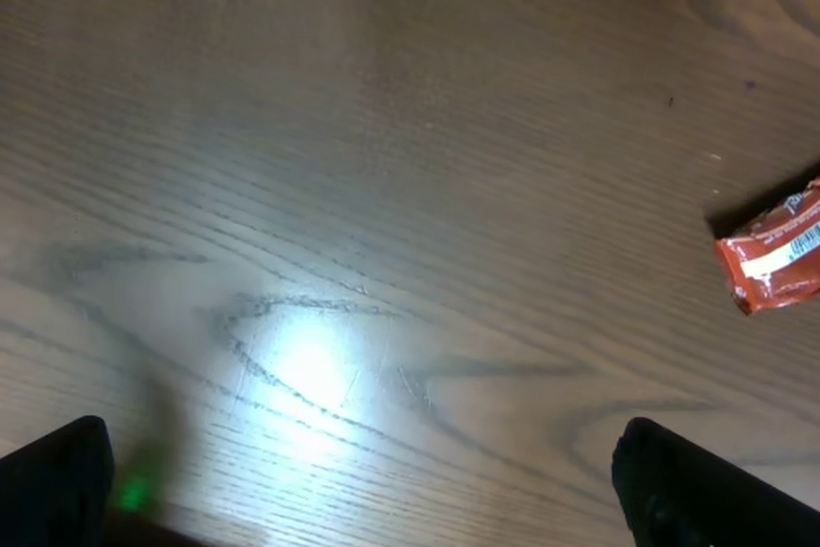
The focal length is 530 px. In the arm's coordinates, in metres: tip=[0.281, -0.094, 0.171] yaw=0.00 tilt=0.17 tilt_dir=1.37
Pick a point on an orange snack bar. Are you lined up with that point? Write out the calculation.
Orange snack bar: at (802, 244)
Going straight down, the gripper lands at: (346, 225)
Error right in the picture ≈ 0.233 m
Error up in the picture ≈ -0.006 m
Picture right, in the arm's axes = (cos(yaw), sin(yaw)) = (cos(0.00), sin(0.00)) = (1.000, 0.000)
Picture up, in the arm's axes = (-sin(yaw), cos(yaw)) = (0.000, 1.000)
Move = error right * picture right + error up * picture up = 0.233 * (1.000, 0.000) + (-0.006) * (0.000, 1.000) = (0.233, -0.006) m
New position = tip + move = (0.281, -0.094) + (0.233, -0.006) = (0.514, -0.100) m
Length of the move = sqrt(0.233^2 + (-0.006)^2) = 0.233 m
Lined up (within 0.02 m)? 0.233 >= 0.02, so no
